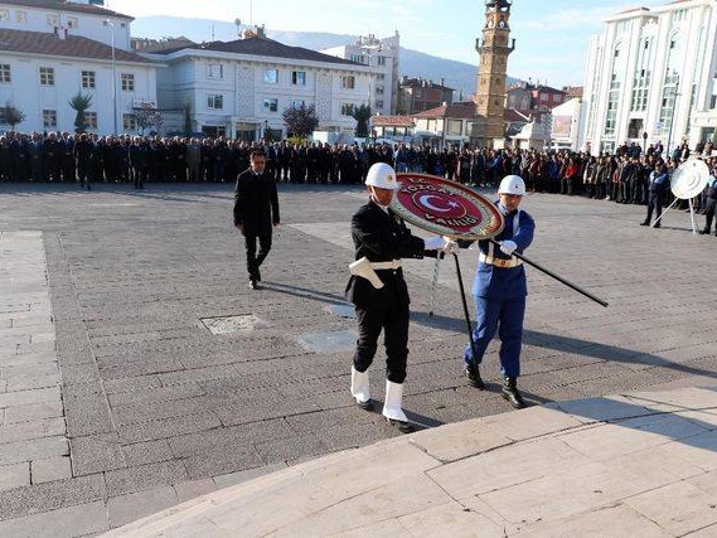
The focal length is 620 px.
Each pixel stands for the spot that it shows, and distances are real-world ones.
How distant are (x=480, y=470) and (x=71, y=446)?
265 cm

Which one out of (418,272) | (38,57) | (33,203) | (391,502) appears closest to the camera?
(391,502)

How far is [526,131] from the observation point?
257 feet

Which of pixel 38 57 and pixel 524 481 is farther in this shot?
pixel 38 57

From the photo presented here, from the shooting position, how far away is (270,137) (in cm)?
5478

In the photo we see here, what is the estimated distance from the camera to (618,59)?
7124 centimetres

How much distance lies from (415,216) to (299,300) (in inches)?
144

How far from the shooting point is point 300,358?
5872 mm

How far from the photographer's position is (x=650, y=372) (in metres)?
5.88

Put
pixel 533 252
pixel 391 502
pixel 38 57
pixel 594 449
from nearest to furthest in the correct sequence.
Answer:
pixel 391 502
pixel 594 449
pixel 533 252
pixel 38 57

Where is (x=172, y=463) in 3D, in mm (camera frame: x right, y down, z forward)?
(-1183, 1231, 3966)

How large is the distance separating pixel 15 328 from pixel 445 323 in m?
4.58

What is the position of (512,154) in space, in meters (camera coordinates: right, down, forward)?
(7.02, -5.24, 28.30)

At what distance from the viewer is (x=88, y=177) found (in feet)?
65.6

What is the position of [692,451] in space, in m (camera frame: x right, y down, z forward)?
(2.19, 1.20, 4.05)

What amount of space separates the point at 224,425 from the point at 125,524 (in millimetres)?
1236

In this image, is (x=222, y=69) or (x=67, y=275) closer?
(x=67, y=275)

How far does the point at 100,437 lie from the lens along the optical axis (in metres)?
4.24

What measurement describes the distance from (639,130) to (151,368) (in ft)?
238

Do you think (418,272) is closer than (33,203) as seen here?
Yes

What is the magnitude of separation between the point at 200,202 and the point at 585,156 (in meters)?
16.4

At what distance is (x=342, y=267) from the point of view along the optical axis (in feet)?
32.7

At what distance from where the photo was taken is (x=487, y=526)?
317 centimetres
